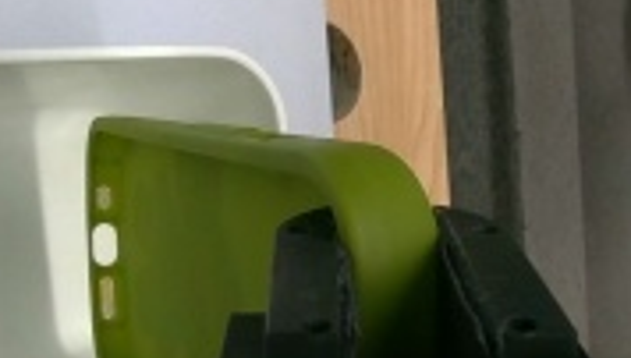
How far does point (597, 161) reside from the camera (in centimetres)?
165.2

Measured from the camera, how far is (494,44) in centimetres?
145.7

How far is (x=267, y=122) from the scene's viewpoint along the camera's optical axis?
22.1 cm

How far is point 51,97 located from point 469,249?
215 millimetres

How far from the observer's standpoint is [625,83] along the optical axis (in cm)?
173.2

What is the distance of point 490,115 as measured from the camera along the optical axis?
1.445 m

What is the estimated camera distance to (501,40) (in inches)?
57.94

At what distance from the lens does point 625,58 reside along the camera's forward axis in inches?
68.32

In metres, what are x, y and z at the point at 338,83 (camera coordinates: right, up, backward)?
(0.012, 0.047, -0.384)

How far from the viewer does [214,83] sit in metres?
0.223

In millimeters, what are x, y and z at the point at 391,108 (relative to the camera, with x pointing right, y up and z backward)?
(40, 36, -406)

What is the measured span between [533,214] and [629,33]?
0.538 m

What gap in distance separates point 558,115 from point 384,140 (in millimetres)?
1264

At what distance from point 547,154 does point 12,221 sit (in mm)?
1408

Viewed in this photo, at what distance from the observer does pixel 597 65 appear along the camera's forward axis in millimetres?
1662

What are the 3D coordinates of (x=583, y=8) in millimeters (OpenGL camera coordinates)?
(564, 356, -1638)

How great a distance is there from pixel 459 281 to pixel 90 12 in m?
0.232
